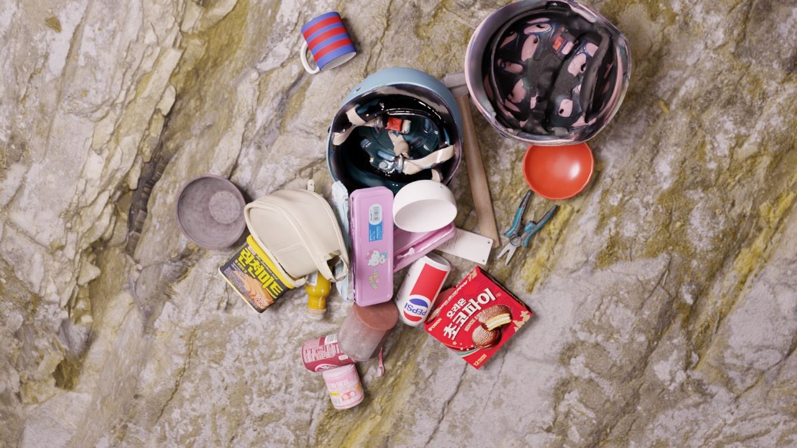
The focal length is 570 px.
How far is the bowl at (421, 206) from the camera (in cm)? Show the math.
Edge pixels: (392, 206), (456, 206)
Physical span ≈ 10.6 cm
Span in the image = 456 − 392 = 64 px
Depth = focal length × physical span / span in the image = 570 × 10.6 / 64 = 94.4 cm
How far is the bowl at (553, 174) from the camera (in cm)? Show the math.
Edge pixels: (522, 169), (593, 169)
Physical span ≈ 12.8 cm
Span in the image = 593 − 522 = 71 px
Depth = focal length × physical span / span in the image = 570 × 12.8 / 71 = 102.8 cm
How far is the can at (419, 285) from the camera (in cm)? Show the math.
Edge pixels: (437, 254), (403, 322)
Physical span ≈ 14.4 cm
Span in the image = √((437 − 403)² + (322 − 254)²) = 76 px
Depth = focal length × physical span / span in the image = 570 × 14.4 / 76 = 108.0 cm
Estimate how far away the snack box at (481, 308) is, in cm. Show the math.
Edge pixels: (504, 286), (449, 348)
Physical span ≈ 15.6 cm
Span in the image = √((504 − 449)² + (348 − 286)²) = 83 px
Depth = focal length × physical span / span in the image = 570 × 15.6 / 83 = 107.1 cm
